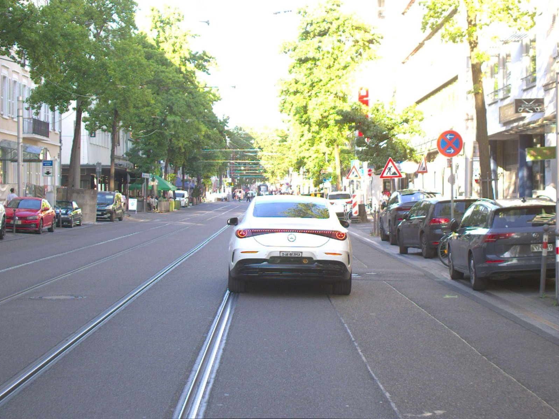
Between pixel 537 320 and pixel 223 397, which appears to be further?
pixel 537 320

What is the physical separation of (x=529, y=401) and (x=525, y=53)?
110ft

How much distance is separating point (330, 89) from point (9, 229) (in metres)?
41.1

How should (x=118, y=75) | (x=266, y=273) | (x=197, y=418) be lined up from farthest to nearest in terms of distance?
1. (x=118, y=75)
2. (x=266, y=273)
3. (x=197, y=418)

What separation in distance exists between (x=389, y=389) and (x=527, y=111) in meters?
28.2

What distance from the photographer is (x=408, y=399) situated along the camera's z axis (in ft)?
29.5

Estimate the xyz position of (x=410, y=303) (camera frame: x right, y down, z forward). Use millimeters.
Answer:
(1836, 1308, 16836)

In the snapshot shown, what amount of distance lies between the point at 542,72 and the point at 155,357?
3023cm

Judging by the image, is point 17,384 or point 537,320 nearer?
point 17,384

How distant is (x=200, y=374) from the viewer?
1003 centimetres

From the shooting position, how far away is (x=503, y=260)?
725 inches

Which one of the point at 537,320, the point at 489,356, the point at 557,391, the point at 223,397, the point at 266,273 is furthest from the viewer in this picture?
the point at 266,273

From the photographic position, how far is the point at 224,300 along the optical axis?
1664cm

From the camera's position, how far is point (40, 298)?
17.0m

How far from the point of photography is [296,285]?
1670 centimetres

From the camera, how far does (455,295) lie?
18.3m

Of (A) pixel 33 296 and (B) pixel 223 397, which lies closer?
(B) pixel 223 397

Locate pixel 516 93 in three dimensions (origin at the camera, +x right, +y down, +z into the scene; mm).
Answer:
(8603, -4201, 43612)

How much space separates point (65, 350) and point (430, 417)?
4.47 m

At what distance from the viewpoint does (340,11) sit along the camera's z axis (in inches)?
3145

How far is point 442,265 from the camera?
25.6 metres

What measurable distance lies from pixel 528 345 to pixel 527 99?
24933 mm

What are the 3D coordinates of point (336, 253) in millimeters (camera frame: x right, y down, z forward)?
(789, 603, 16526)
